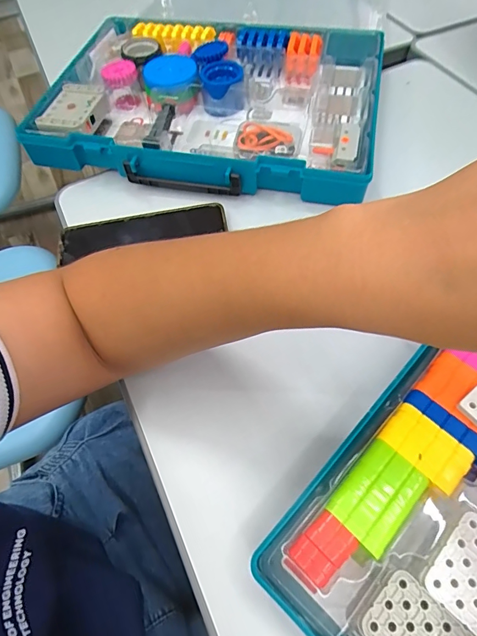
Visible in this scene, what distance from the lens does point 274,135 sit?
0.383m

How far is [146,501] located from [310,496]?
0.241 meters

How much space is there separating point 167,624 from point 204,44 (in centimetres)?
59.7

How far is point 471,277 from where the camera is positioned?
12.9cm

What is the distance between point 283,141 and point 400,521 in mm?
329

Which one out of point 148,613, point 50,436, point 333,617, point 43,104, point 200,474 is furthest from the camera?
point 50,436

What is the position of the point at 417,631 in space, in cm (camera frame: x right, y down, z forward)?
(9.0, 15.7, 19.9)

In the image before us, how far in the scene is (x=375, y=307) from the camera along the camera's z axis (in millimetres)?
149

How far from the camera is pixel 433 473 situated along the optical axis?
0.235 m

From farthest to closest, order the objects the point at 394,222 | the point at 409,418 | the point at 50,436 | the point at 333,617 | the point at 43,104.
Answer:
the point at 50,436, the point at 43,104, the point at 409,418, the point at 333,617, the point at 394,222

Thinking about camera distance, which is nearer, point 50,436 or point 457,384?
point 457,384

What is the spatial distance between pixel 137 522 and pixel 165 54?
0.507 metres

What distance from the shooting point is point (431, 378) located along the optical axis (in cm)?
26.3

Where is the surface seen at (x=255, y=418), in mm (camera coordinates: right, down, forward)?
(13, 76, 299)

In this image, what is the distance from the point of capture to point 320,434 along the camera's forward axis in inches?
11.40

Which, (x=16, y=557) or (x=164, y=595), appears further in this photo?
(x=164, y=595)

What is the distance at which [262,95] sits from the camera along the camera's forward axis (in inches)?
19.02

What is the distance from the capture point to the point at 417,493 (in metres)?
0.232

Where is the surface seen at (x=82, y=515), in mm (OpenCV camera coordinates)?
(-159, 201, 405)

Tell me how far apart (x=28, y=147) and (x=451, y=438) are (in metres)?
0.464

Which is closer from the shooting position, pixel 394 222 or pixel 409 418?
pixel 394 222

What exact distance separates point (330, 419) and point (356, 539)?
0.087 meters

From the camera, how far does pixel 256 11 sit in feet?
2.314
